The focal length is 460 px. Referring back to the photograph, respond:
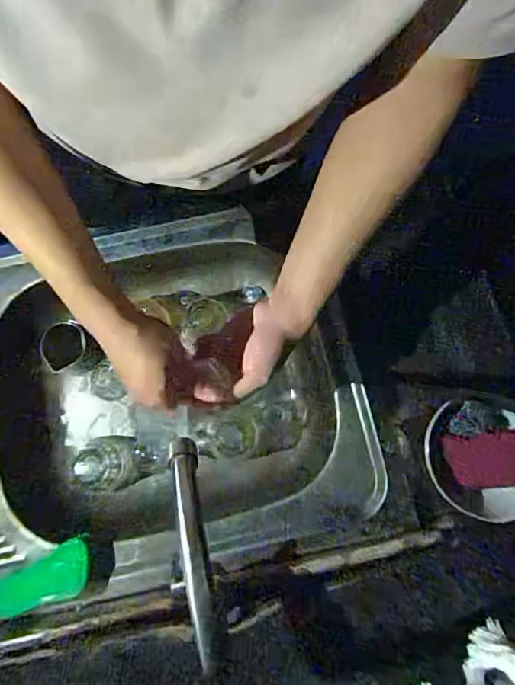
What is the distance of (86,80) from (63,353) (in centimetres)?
46.4

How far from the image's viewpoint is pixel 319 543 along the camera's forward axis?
632mm

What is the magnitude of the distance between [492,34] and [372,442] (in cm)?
48.8

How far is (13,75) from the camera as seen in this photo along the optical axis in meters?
0.280

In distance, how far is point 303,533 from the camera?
2.098ft

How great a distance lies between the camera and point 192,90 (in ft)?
0.985

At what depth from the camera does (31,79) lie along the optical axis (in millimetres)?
284

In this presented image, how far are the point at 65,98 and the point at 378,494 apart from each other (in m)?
0.571

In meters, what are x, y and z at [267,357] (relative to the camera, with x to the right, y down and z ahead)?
(0.009, 0.013, 0.502)

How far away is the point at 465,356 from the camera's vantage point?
616 mm

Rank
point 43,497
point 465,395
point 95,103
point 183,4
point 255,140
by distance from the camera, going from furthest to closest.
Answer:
point 43,497
point 465,395
point 255,140
point 95,103
point 183,4

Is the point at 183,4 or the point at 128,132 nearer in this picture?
the point at 183,4

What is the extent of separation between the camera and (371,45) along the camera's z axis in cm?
24.9

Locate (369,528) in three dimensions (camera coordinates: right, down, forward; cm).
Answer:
(13.6, 22.5, 62.6)

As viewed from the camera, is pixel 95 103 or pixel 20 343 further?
pixel 20 343

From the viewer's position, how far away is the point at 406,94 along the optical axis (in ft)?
1.173

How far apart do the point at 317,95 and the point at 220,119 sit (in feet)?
0.242

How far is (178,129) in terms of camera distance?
1.095 ft

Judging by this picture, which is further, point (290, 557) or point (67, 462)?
point (67, 462)

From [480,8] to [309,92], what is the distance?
0.104 m

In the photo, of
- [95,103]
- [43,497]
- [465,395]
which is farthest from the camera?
[43,497]

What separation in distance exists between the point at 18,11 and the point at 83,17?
3.6 cm

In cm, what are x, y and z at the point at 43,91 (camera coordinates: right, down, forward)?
(-15.0, -17.7, 29.6)
